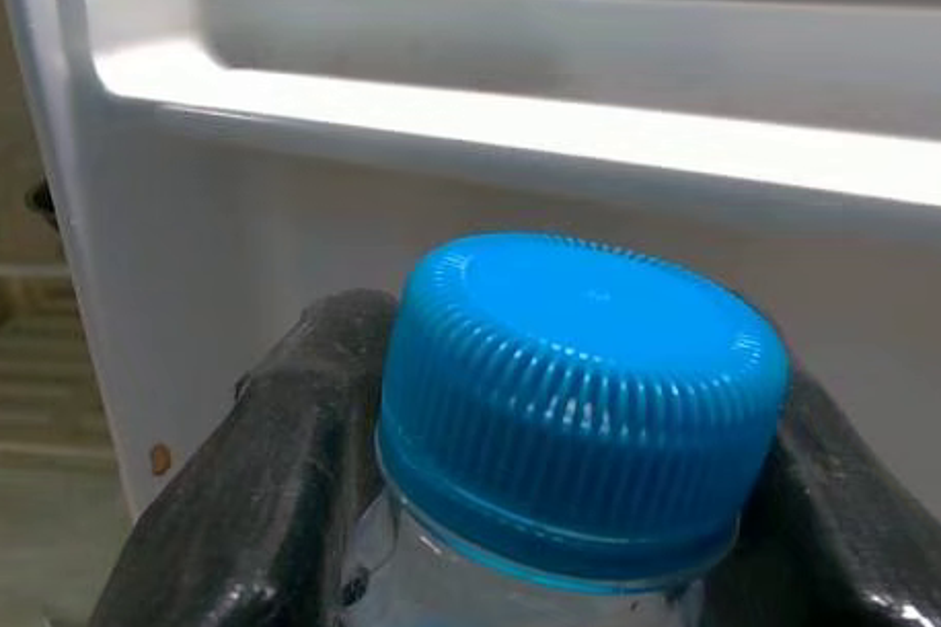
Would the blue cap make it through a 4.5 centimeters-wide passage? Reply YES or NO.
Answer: YES
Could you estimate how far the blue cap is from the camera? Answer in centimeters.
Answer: 5.8 centimeters
